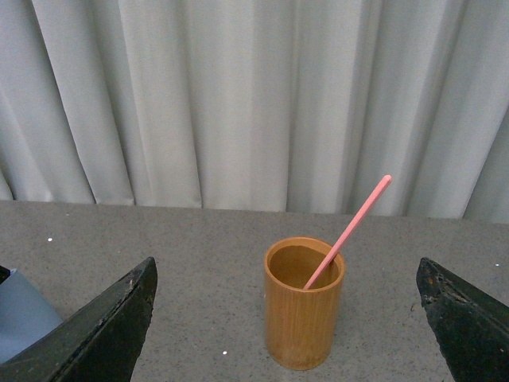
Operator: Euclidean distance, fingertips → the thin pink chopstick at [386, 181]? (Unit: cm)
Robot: Straight-line range from the fingertips to the thin pink chopstick at [386, 181]: 22.6 cm.
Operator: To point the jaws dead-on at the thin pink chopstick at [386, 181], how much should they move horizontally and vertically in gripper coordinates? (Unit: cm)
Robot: The in-plane displacement from the gripper axis to the thin pink chopstick at [386, 181] amounts to 11.3 cm right and 6.5 cm down.
